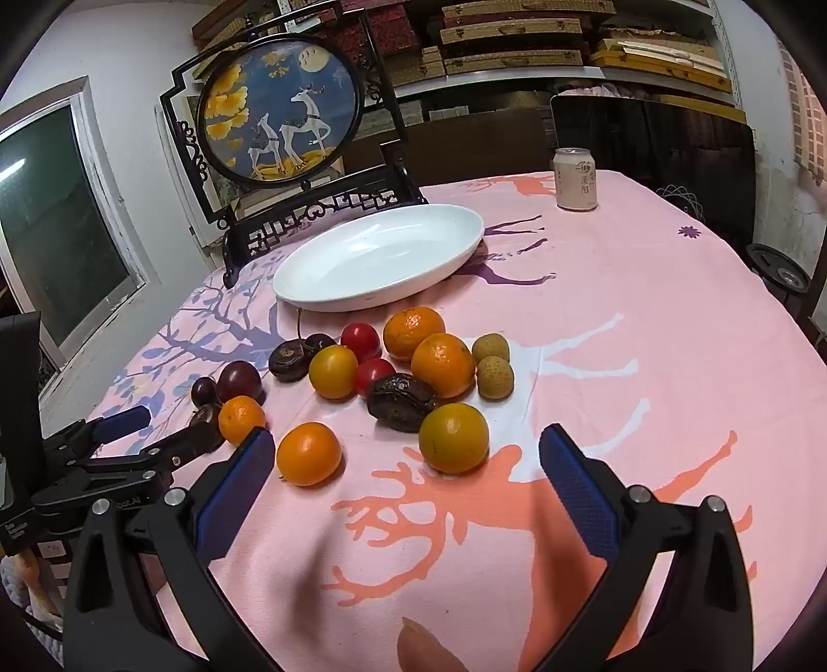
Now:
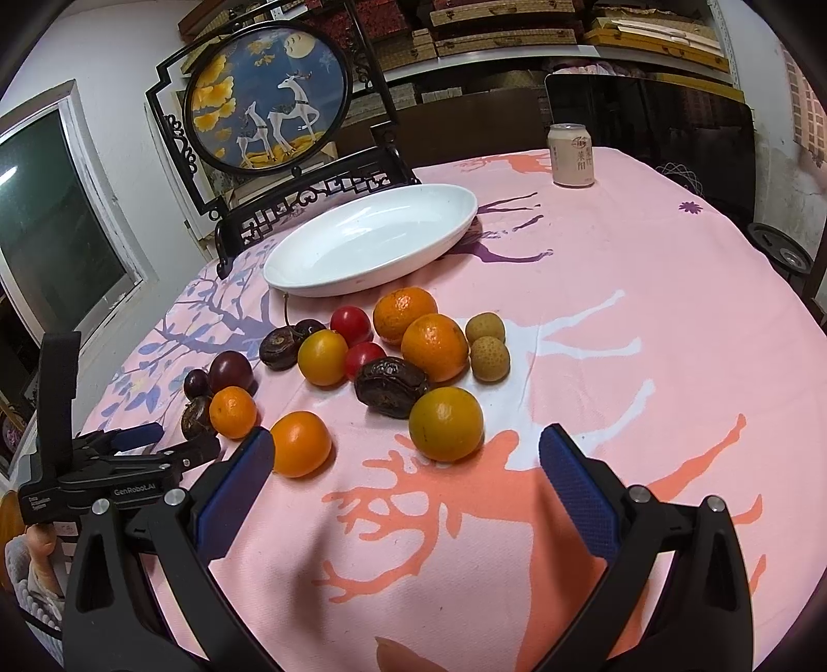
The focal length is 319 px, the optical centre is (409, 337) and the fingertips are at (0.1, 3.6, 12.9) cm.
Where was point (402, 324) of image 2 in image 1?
[412, 342]
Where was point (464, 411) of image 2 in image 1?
[471, 425]
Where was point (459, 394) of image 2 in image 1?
[466, 410]
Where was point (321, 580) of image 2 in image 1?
[330, 585]
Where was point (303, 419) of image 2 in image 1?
[314, 430]
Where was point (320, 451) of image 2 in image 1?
[330, 461]
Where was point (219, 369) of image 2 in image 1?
[229, 378]
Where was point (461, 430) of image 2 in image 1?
[468, 442]
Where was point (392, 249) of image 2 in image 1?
[401, 268]
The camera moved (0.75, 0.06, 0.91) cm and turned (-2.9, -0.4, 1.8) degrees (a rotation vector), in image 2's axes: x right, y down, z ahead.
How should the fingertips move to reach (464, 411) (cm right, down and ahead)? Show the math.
Match in image 1: (471, 425)
Lens distortion: too large to triangulate
Estimated depth ≈ 14.2 cm
Right of the camera = (x − centre x) × depth ÷ focal length = (464 − 409) × 14.2 ÷ 319 = 2.4 cm
Down from the camera = (y − centre y) × depth ÷ focal length = (411 − 337) × 14.2 ÷ 319 = 3.3 cm
Offset = (right, down, depth) − fingertips = (2.4, 3.3, 14.2) − (0.1, 3.6, 12.9) = (2.3, -0.3, 1.3) cm
Between the fingers? maybe
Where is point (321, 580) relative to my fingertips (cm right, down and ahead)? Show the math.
Match in image 1: (330, 585)
Lens distortion: too large to triangulate
Estimated depth ≈ 11.5 cm
Right of the camera ≈ -4.2 cm
Down from the camera ≈ 11.6 cm
Offset = (right, down, depth) − fingertips = (-4.2, 11.6, 11.5) − (0.1, 3.6, 12.9) = (-4.3, 8.0, -1.4) cm
Between the fingers? no
